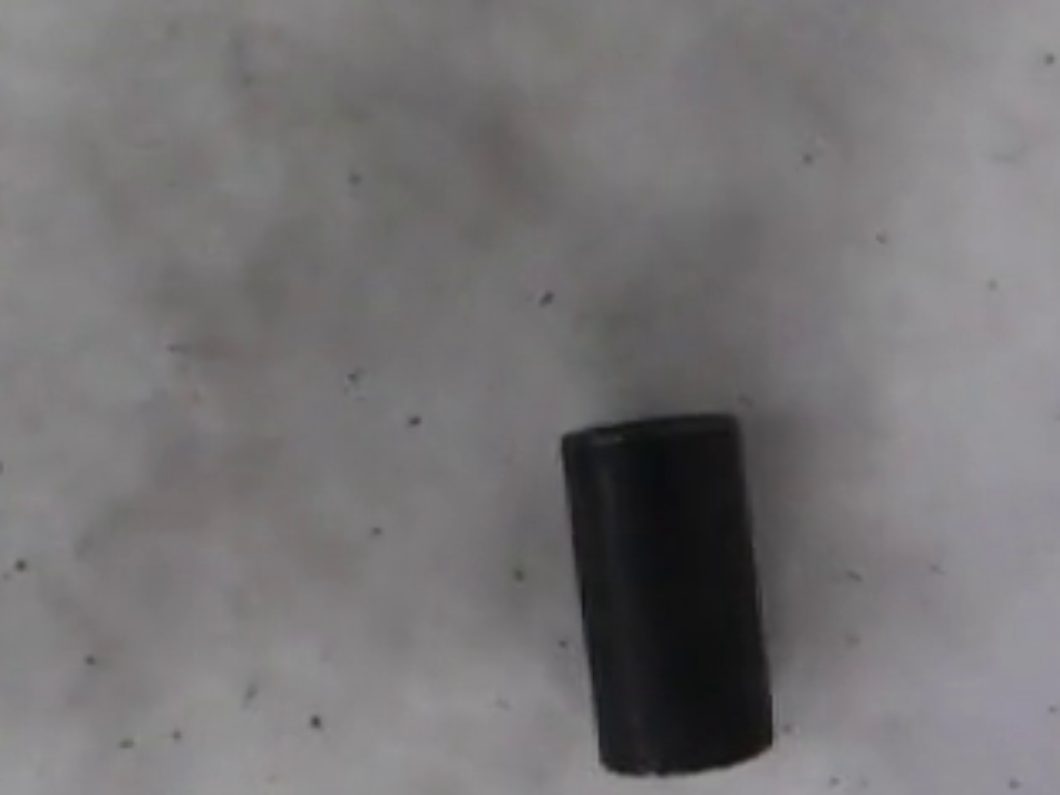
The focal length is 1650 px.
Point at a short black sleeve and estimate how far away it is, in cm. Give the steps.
Location: (667, 592)
Edges: (649, 418), (690, 773)
Size in the image = √((690 - 649)² + (773 - 418)²) = 357 px
True size ≈ 3.4 cm
Distance from the camera = focal length × true size / size in the image = 1650 × 3.4 / 357 = 15.7 cm
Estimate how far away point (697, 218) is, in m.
0.17
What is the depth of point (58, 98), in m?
0.16
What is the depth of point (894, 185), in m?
0.17
